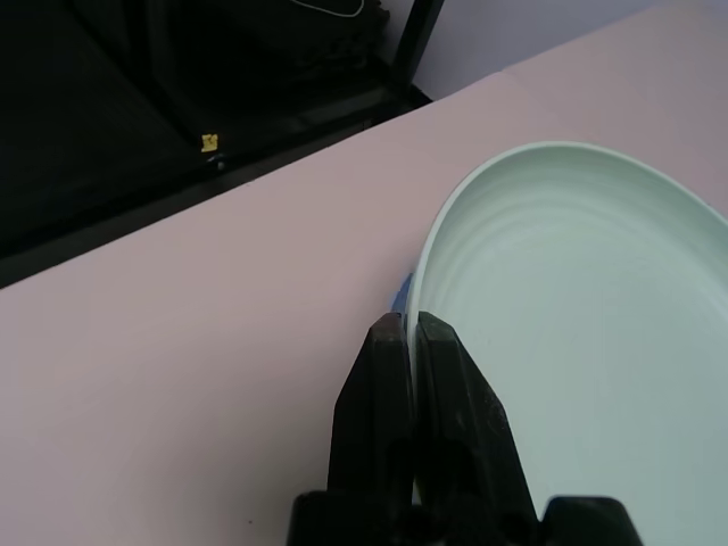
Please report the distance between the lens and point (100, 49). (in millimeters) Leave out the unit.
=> 939
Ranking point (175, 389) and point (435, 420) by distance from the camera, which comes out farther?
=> point (175, 389)
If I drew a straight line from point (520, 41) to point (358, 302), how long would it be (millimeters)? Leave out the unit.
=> 1221
